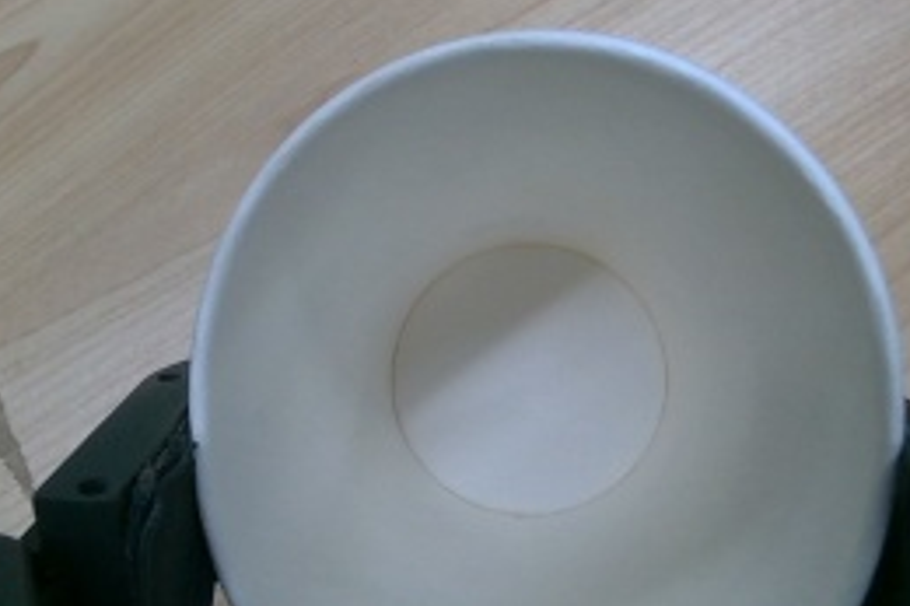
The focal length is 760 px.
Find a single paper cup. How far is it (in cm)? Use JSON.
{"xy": [540, 408], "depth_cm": 13.7}
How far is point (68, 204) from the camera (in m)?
0.171
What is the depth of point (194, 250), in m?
0.169
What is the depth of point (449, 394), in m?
0.141
